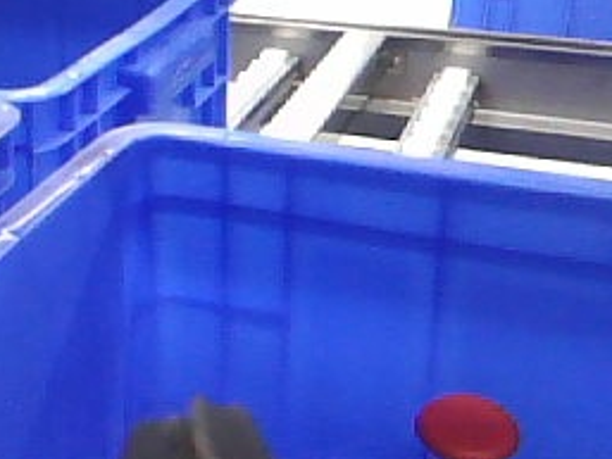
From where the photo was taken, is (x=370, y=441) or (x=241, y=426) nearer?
(x=241, y=426)

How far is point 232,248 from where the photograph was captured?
481mm

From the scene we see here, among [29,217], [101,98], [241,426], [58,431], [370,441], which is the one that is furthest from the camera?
[101,98]

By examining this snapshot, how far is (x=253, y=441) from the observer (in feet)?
0.35

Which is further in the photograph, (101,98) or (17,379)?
(101,98)

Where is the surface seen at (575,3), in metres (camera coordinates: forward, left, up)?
(1.087, -0.243, 0.206)

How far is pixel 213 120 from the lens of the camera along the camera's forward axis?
74.9 cm

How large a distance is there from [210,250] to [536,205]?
0.438 ft

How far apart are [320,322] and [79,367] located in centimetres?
10.1

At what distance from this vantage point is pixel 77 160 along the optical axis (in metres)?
0.44

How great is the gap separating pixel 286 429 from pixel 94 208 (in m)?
0.14

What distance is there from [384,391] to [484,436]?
68 mm

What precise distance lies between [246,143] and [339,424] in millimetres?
131

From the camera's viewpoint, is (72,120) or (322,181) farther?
(72,120)

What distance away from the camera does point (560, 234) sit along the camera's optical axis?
0.44 meters

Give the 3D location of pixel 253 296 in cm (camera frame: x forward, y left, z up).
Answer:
(48.9, 2.2, -2.8)

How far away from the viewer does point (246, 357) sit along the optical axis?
503 mm

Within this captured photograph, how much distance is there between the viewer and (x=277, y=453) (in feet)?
1.71

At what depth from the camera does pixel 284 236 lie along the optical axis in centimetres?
47.2

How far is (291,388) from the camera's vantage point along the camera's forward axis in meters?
0.51

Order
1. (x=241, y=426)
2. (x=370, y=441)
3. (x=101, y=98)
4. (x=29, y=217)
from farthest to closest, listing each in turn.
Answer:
(x=101, y=98), (x=370, y=441), (x=29, y=217), (x=241, y=426)

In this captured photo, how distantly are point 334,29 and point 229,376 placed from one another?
49.3 cm

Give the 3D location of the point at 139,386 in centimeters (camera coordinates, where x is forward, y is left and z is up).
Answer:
(50.6, 7.3, -6.9)
